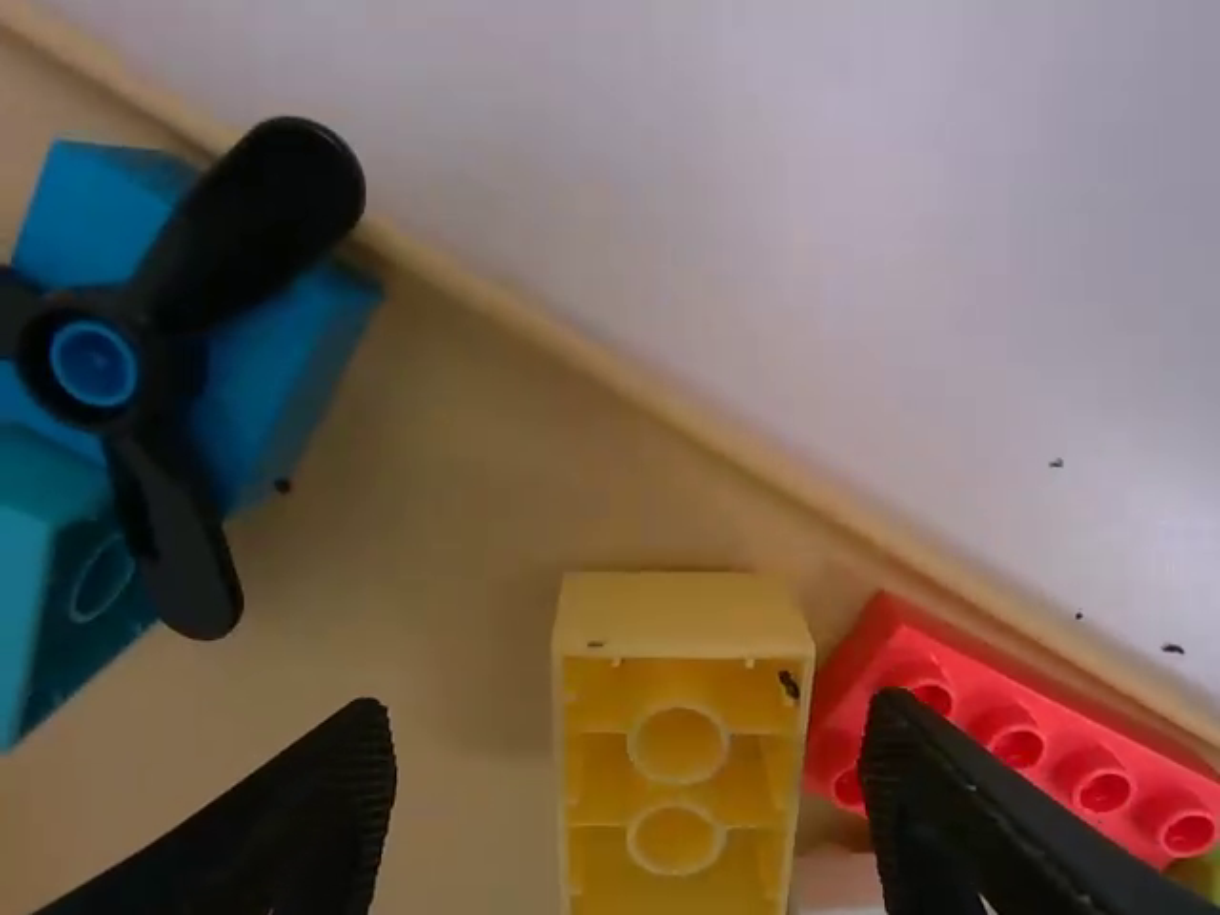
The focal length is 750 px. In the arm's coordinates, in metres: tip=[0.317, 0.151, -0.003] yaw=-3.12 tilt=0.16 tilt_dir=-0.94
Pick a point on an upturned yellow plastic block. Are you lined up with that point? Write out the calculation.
Upturned yellow plastic block: pixel (685, 614)
Going straight down, the gripper lands at: (630, 734)
Offset right in the image ≈ 0.006 m
Offset up in the image ≈ 0.013 m
Image right, in the arm's axes = (cos(yaw), sin(yaw)) = (cos(-3.12), sin(-3.12)) = (-1.000, -0.022)
Image up, in the arm's axes = (-sin(yaw), cos(yaw)) = (0.022, -1.000)
Move = offset right × image right + offset up × image up = 0.006 × (-1.000, -0.022) + 0.013 × (0.022, -1.000) = (-0.006, -0.013) m
Goal = tip + move = (0.317, 0.151) + (-0.006, -0.013) = (0.311, 0.138) m
Distance to move = √((-0.006)² + (-0.013)²) = 0.014 m
Lined up (within 0.02 m)? 0.014 < 0.02, so yes
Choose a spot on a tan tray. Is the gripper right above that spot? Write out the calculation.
Tan tray: pixel (448, 574)
Going straight down, the gripper lands at: (630, 734)
Offset right in the image ≈ -0.030 m
Offset up in the image ≈ 0.011 m
Image right, in the arm's axes = (cos(yaw), sin(yaw)) = (cos(-3.12), sin(-3.12)) = (-1.000, -0.022)
Image up, in the arm's axes = (-sin(yaw), cos(yaw)) = (0.022, -1.000)
Move = offset right × image right + offset up × image up = -0.030 × (-1.000, -0.022) + 0.011 × (0.022, -1.000) = (0.030, -0.010) m
Goal = tip + move = (0.317, 0.151) + (0.030, -0.010) = (0.347, 0.141) m
Distance to move = √(0.030² + (-0.010)²) = 0.032 m
Lined up (within 0.02 m)? 0.032 ≥ 0.02, so no
